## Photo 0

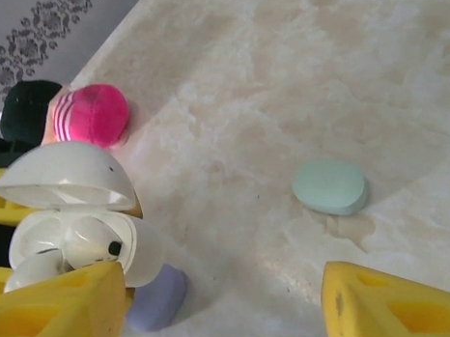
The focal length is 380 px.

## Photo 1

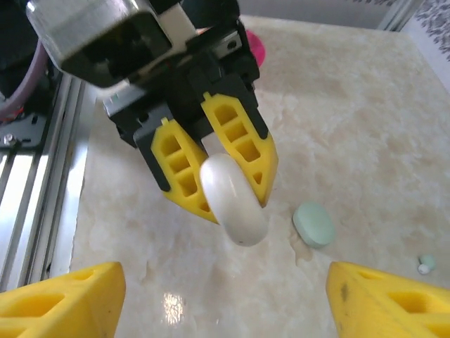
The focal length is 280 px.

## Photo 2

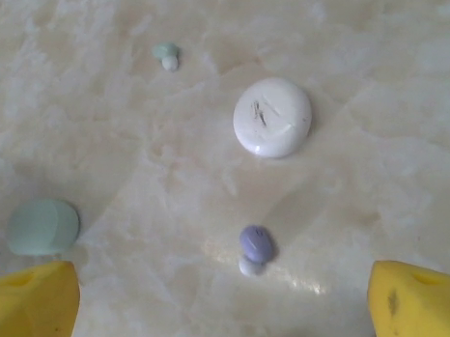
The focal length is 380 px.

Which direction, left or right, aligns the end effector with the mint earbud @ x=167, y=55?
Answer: Compared with the jaws, the mint earbud @ x=167, y=55 is off to the left.
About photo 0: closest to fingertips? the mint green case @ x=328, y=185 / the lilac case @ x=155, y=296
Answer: The jaws are nearer to one of the mint green case @ x=328, y=185 and the lilac case @ x=155, y=296, namely the mint green case.
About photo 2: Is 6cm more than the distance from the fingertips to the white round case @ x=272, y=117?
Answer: No
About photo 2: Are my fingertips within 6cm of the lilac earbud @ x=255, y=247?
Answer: No
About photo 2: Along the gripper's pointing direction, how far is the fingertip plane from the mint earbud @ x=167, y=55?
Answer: Moving straight along its axis, the tool tip reaches the level of the mint earbud @ x=167, y=55 after 22.6cm.
